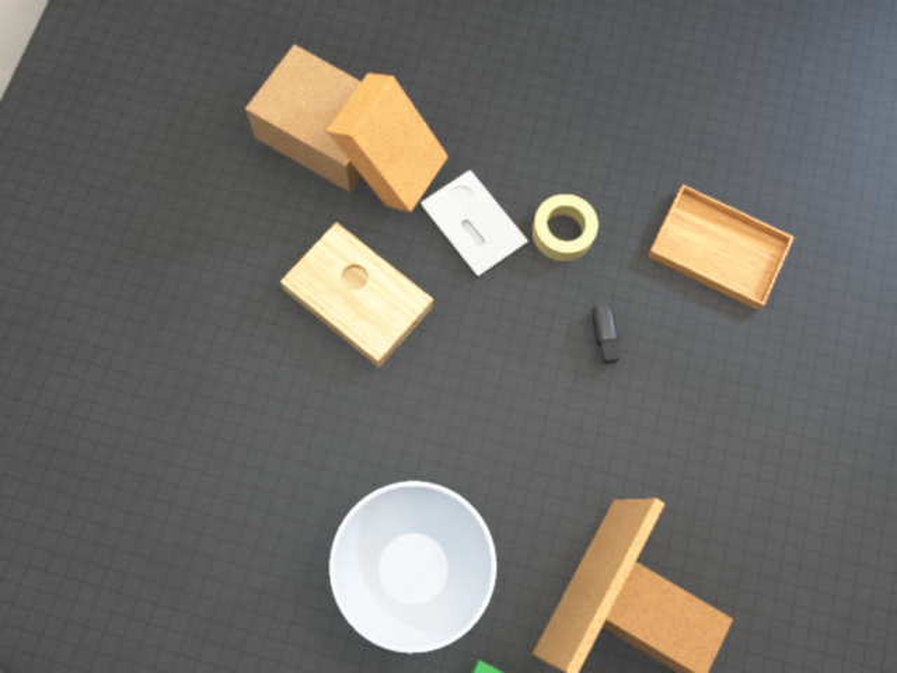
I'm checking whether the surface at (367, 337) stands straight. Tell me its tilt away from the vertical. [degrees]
Approximately 90 degrees.
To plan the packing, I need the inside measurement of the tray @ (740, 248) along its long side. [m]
Approximately 0.096 m.
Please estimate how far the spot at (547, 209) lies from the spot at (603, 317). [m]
Approximately 0.100 m.
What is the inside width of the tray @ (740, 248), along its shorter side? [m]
Approximately 0.063 m.
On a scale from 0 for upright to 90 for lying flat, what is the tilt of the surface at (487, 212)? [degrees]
Approximately 90 degrees.
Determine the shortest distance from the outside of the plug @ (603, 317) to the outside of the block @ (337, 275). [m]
Approximately 0.128 m.
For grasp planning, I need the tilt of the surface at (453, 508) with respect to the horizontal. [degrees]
Approximately 67 degrees.
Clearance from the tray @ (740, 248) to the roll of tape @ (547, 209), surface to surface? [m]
Approximately 0.046 m.
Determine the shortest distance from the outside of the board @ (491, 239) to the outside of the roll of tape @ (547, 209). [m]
Approximately 0.007 m.
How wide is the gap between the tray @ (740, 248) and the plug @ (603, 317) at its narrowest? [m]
Approximately 0.058 m.
